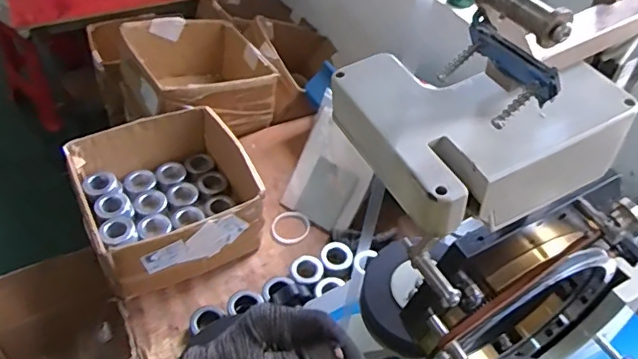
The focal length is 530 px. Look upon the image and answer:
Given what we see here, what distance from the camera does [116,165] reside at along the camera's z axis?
1165 millimetres

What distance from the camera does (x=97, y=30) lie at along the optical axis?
164.2 centimetres

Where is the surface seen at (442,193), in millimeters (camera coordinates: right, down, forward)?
(58, 7, 250)

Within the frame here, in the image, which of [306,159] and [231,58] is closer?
[306,159]

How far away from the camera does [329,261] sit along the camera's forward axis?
1.101 meters

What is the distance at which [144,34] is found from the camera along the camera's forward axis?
1.365 meters

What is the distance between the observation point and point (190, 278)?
42.03 inches

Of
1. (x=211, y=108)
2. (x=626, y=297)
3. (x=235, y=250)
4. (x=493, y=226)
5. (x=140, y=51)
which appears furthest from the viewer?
(x=140, y=51)

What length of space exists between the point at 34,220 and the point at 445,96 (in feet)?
7.419

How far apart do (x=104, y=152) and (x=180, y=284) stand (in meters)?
0.336

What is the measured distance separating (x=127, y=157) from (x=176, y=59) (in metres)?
0.416

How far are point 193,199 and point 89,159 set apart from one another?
0.235m

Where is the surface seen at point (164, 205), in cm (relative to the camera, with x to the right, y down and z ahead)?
(-33.8, 5.6, 114.0)

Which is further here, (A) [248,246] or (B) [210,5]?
(B) [210,5]

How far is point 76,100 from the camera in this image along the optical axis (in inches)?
80.14

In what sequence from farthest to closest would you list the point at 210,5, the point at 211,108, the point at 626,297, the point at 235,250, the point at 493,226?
the point at 210,5 → the point at 211,108 → the point at 235,250 → the point at 626,297 → the point at 493,226

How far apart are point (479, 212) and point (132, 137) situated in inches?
39.59

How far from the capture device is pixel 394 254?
61.8cm

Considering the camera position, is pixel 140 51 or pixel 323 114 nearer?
pixel 323 114

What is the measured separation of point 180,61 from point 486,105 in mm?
1320

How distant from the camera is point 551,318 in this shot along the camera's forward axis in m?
0.656

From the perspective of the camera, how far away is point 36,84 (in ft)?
7.084

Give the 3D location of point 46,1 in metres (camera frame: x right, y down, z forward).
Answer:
(-0.894, -0.583, 1.699)
